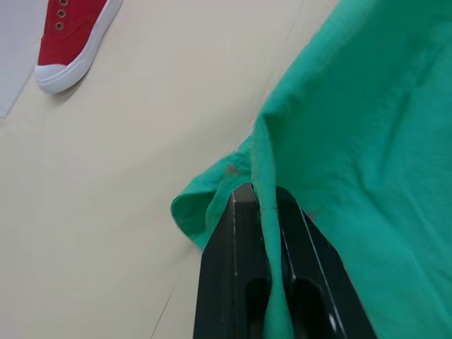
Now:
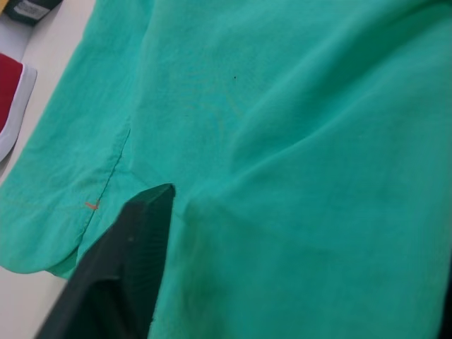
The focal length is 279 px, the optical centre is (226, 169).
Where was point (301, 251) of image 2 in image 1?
out of view
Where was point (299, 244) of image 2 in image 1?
out of view
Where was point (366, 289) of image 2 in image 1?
out of view
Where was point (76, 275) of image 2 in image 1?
on the gripper
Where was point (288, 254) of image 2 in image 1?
out of view
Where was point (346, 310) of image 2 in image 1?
out of view
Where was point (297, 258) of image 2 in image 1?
out of view
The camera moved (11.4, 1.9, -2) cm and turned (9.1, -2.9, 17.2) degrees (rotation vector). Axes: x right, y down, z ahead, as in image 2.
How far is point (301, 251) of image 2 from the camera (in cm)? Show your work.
Match in image 1: out of view, so can't triangulate
Depth by eye ≈ 7.6 cm
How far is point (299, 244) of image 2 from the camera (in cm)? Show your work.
Match in image 1: out of view, so can't triangulate
Depth by eye ≈ 7.7 cm
